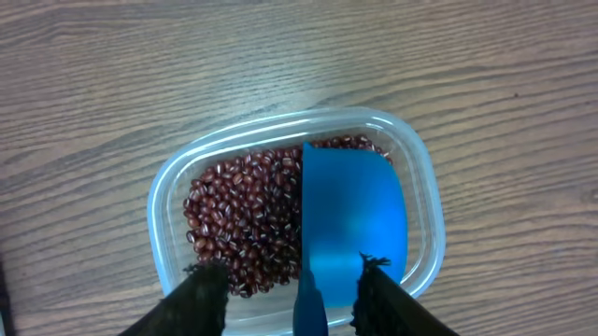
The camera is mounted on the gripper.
The blue scoop at pixel (x=353, y=220) is positioned to the gripper's right.
The forward distance from the fingertips along the gripper's axis to the blue scoop at pixel (x=353, y=220) is 3.8 cm.
